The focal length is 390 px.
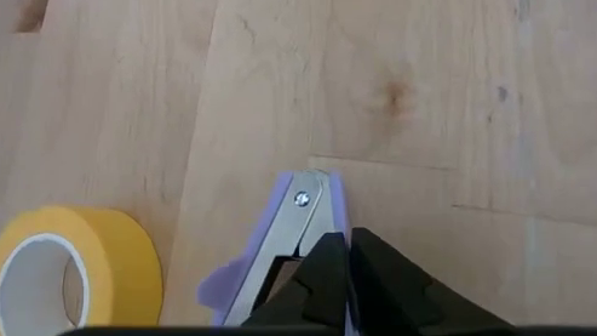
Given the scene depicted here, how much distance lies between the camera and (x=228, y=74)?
128mm

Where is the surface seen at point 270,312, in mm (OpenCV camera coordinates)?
(-4, 23, 61)

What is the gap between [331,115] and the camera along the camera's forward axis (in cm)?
11.7

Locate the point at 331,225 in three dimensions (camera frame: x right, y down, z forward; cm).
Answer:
(1.0, 1.7, 11.3)

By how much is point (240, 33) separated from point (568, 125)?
0.10 m

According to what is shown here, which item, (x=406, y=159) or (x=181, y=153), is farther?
(x=181, y=153)

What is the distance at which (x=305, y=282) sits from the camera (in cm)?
7.1

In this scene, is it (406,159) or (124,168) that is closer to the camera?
(406,159)

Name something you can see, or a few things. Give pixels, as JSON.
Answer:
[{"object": "lilac staple remover", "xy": [287, 226]}]

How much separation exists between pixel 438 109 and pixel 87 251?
0.373 ft

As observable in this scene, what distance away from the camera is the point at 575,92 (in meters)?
0.10

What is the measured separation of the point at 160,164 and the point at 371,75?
0.246 ft

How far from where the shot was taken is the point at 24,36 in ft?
0.51

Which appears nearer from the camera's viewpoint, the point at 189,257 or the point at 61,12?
the point at 189,257

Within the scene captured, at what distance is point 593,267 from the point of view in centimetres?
9.4

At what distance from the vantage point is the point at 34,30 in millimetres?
153

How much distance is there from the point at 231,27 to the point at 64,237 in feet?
0.28

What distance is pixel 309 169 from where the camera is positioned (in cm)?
11.7
